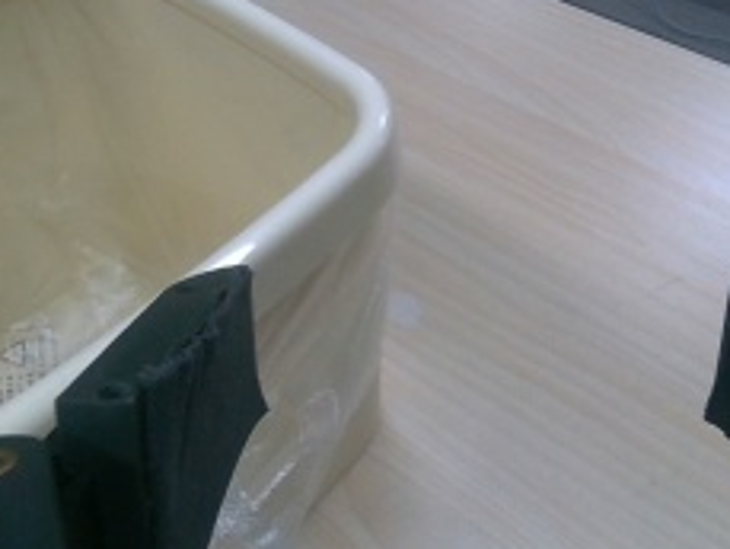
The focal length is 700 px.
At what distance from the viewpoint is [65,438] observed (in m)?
0.067

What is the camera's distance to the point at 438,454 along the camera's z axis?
268mm

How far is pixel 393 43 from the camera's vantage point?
442mm

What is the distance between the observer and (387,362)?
29.5cm

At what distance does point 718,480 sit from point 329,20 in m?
0.358

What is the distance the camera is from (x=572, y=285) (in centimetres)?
31.5

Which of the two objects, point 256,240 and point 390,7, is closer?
point 256,240

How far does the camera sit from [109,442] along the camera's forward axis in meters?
0.067

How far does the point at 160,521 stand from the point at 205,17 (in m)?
0.173

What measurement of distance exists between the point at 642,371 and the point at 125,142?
0.228 meters

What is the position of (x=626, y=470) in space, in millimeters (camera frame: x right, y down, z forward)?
(100, 75, 259)

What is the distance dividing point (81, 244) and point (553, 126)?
9.87 inches

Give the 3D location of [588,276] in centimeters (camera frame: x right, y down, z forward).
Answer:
(10.5, 0.1, 31.8)

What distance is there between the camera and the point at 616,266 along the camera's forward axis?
0.320 m

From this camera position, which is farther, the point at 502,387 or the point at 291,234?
the point at 502,387

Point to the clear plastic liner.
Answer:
(275,486)

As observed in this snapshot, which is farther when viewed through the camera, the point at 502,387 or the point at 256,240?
the point at 502,387

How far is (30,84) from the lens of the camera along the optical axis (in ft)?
0.814
